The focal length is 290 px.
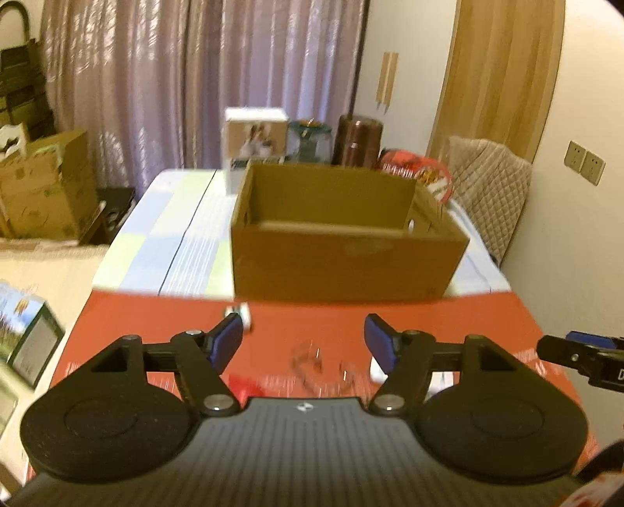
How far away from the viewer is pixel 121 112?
48.68 inches

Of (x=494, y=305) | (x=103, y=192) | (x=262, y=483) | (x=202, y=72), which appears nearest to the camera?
(x=262, y=483)

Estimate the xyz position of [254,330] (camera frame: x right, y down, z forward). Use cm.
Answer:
(-6.7, 11.0, 37.2)

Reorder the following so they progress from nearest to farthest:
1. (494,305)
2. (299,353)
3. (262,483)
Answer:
(262,483), (299,353), (494,305)

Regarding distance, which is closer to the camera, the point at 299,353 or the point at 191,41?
the point at 299,353

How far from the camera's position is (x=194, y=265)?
17.88 inches

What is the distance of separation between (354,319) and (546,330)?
89.3cm

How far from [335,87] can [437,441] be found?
62.88 inches

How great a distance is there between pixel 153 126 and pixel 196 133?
0.287 meters

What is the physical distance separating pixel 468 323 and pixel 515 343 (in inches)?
3.97

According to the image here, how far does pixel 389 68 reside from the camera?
3.024 feet

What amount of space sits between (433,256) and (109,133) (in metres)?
1.716

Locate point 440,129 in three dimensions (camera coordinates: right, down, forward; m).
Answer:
(0.388, -0.340, 0.719)

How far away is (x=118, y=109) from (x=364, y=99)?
1308 mm

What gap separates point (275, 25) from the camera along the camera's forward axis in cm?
110.3

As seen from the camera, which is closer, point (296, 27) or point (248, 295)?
point (248, 295)

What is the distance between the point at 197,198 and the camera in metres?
0.621

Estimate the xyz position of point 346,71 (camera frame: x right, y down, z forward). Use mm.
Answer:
(214, -914, 1295)

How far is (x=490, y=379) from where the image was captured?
2.35 inches

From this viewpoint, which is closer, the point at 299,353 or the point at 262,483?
the point at 262,483

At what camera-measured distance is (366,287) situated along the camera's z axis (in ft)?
1.344

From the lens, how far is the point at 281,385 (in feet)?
1.027

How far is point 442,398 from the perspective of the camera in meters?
0.057
